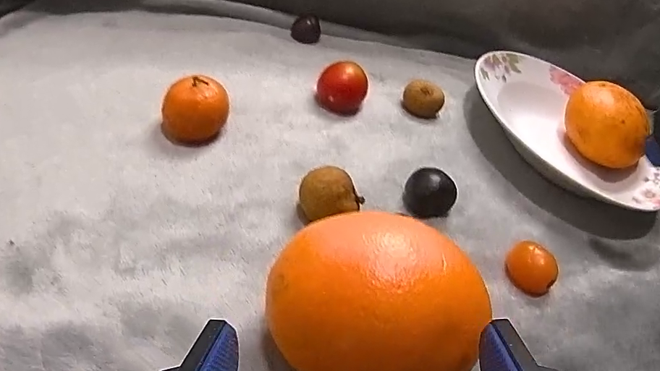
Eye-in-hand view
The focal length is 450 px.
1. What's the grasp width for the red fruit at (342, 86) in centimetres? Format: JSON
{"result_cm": 3.1}
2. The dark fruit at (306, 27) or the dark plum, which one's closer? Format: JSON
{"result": "dark plum"}
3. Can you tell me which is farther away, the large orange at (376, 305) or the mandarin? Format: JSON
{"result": "mandarin"}
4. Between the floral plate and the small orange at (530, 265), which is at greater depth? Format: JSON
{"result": "floral plate"}
